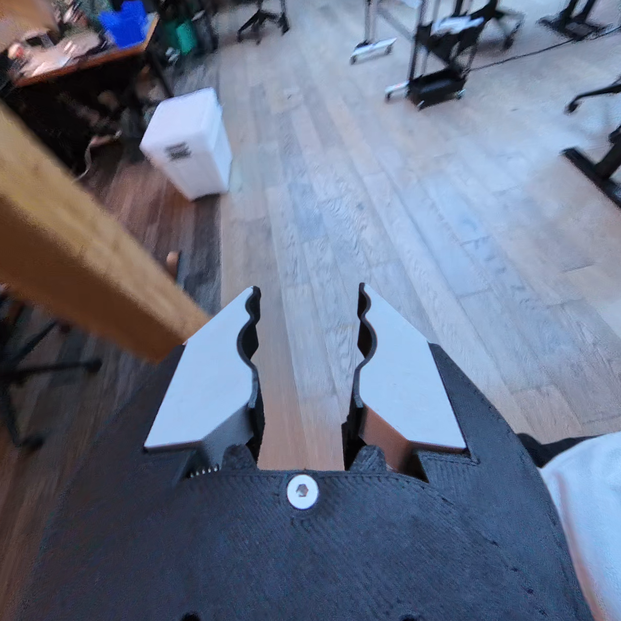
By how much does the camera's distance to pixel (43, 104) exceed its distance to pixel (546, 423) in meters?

That's about 1.03m.

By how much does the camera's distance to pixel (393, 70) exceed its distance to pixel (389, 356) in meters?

That's about 2.37m.

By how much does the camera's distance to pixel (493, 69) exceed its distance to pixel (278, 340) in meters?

That's about 0.93m.

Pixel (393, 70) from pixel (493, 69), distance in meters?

Just about 0.84m.

